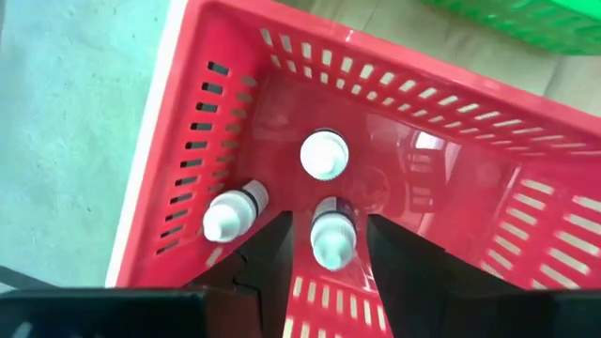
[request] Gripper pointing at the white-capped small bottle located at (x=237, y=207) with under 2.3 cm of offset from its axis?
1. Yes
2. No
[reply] 2
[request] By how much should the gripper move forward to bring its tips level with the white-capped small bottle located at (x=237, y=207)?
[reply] 0.8 cm.
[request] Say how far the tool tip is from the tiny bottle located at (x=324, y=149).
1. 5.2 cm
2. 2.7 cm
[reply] 2
